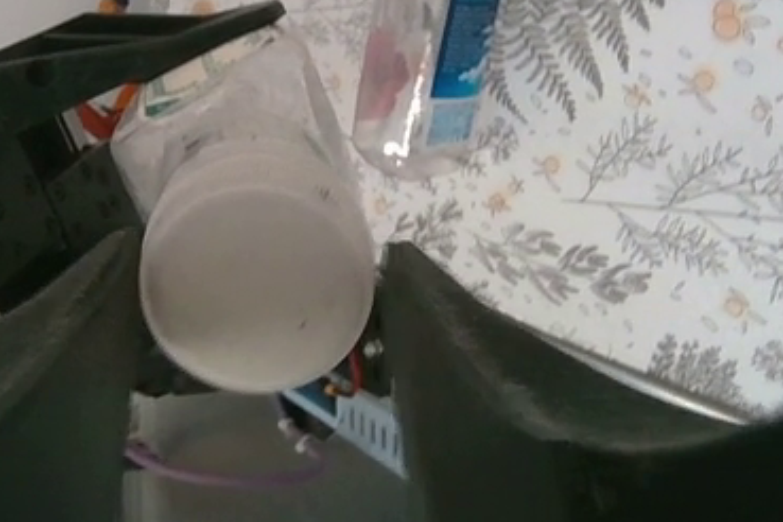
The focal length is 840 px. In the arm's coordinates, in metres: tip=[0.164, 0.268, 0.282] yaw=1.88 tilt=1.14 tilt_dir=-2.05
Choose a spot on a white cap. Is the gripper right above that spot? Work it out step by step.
White cap: at (249, 247)
Spot straight below the gripper: (263, 254)
Error right in the picture ~ 0.011 m
Error up in the picture ~ 0.005 m
Picture right, in the arm's axes = (cos(yaw), sin(yaw)) = (cos(1.88), sin(1.88)) = (-0.304, 0.953)
Picture up, in the arm's axes = (-sin(yaw), cos(yaw)) = (-0.953, -0.304)
Move = error right * picture right + error up * picture up = 0.011 * (-0.304, 0.953) + 0.005 * (-0.953, -0.304) = (-0.008, 0.009) m
Goal = tip + move = (0.164, 0.268) + (-0.008, 0.009) = (0.156, 0.277) m
Distance to move = sqrt((-0.008)**2 + 0.009**2) = 0.012 m
Lined up (within 0.02 m)? 0.012 < 0.02, so yes
